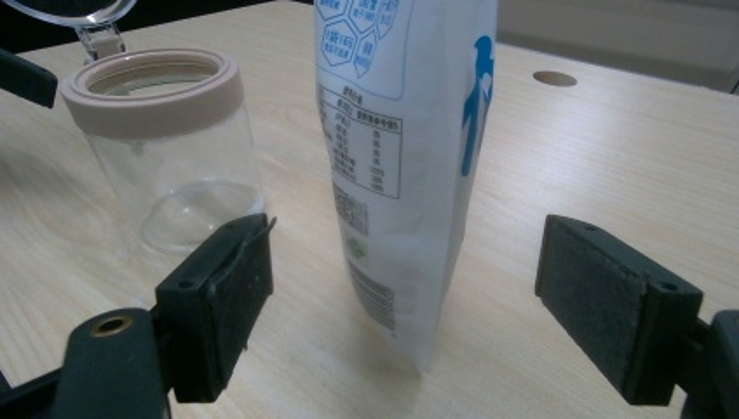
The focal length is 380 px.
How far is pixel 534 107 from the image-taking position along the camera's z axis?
14.54 inches

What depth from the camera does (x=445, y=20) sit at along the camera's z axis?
0.09m

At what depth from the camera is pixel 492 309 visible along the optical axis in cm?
19.1

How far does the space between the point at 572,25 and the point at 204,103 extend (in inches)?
62.82

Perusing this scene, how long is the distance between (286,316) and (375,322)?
4.7 centimetres

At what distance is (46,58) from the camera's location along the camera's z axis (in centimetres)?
46.2

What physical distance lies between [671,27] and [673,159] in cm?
125.8

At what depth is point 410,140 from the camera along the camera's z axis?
105 mm

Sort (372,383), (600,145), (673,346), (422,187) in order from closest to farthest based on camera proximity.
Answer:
1. (673,346)
2. (422,187)
3. (372,383)
4. (600,145)

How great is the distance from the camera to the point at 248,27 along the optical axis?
562 millimetres

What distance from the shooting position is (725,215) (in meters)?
0.25

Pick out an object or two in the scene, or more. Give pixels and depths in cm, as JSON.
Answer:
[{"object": "pouch", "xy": [410, 164], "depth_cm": 10.9}, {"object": "jar", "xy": [169, 149], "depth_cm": 17.5}]

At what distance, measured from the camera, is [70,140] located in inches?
12.53

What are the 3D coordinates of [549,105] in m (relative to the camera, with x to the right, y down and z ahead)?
(0.178, -0.102, 0.372)

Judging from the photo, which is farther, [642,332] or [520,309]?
[520,309]

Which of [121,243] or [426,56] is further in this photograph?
[121,243]

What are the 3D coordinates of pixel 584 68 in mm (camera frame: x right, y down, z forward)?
(257, -167, 447)

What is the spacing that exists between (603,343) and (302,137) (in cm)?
28.1
